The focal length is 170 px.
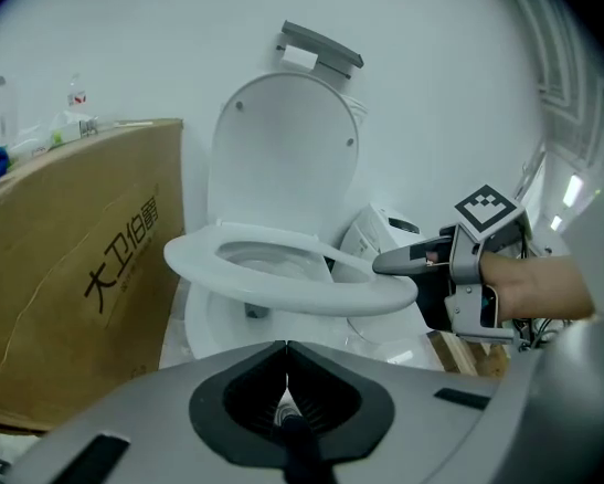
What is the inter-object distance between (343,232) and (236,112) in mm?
841

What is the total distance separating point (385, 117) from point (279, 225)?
0.700m

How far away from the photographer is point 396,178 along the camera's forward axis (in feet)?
2.804

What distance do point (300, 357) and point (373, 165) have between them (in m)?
0.903

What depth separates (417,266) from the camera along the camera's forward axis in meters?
0.172

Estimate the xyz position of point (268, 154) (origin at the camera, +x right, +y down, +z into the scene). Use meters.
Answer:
(-0.074, -0.209, 0.369)

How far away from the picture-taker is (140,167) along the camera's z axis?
11.18 inches

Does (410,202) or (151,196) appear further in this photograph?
(410,202)

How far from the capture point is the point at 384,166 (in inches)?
31.23

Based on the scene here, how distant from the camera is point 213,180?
36.1 cm

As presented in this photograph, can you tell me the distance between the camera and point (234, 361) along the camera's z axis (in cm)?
6.8

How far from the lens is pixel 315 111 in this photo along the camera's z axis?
1.120 feet

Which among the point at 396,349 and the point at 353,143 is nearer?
the point at 353,143

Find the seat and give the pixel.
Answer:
(260,281)

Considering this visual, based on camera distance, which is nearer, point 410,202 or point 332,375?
point 332,375

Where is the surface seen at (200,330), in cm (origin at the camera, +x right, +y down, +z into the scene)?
(-17.4, 15.2, 23.1)

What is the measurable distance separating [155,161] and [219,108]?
0.313 meters

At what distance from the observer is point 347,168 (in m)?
0.434
